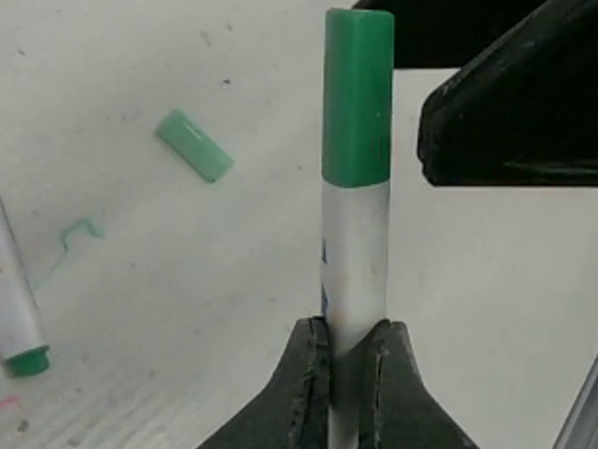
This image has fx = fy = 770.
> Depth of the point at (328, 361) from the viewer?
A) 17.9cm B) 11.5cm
B
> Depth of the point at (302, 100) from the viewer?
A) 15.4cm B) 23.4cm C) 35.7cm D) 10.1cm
C
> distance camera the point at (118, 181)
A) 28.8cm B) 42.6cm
A
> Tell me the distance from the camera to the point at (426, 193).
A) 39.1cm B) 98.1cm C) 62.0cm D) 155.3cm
A
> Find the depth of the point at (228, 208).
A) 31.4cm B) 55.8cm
A
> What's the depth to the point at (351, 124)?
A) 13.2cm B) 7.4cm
A
